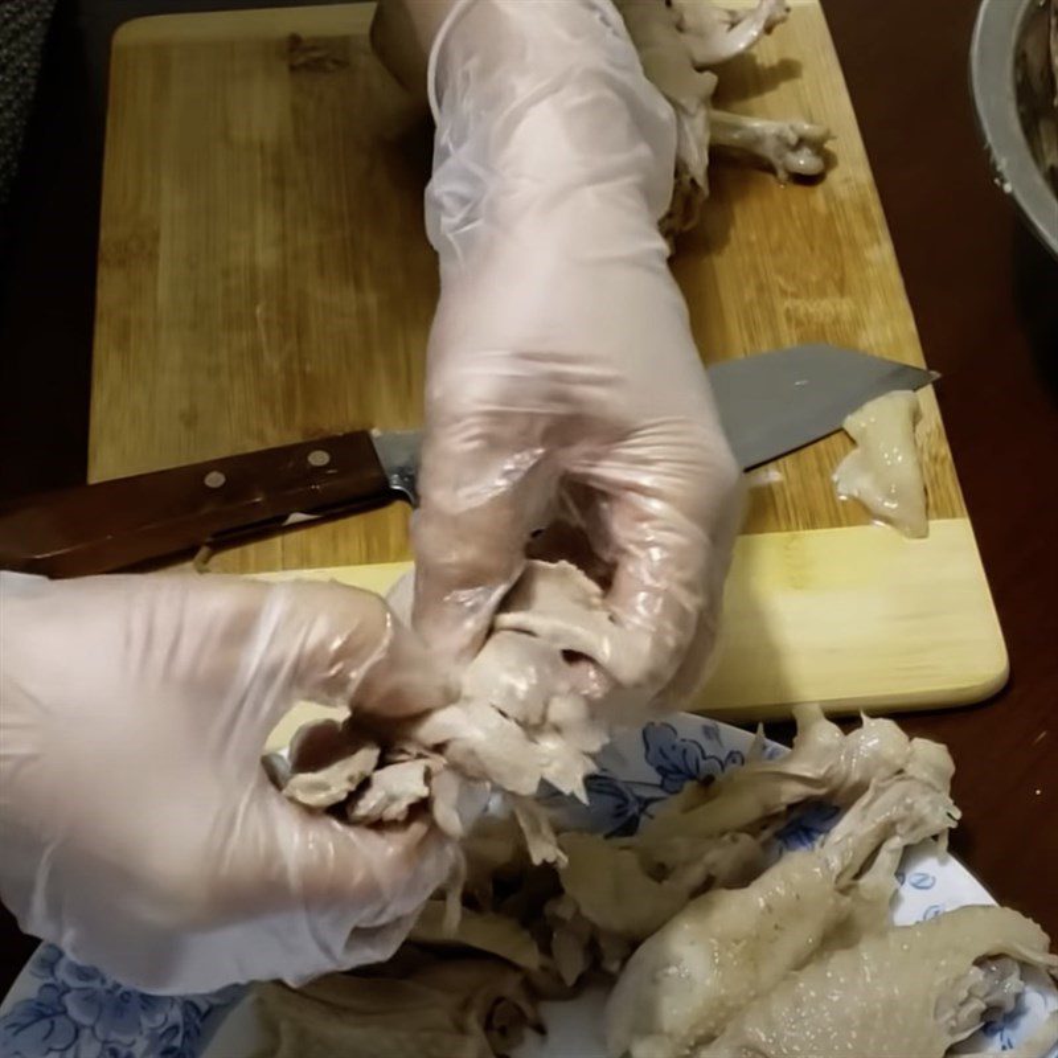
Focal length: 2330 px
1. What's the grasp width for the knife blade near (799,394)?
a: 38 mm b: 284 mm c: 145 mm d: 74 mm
a
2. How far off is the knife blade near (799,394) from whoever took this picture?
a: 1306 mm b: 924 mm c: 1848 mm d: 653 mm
b
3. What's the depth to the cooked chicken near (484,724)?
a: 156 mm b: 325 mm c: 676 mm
c
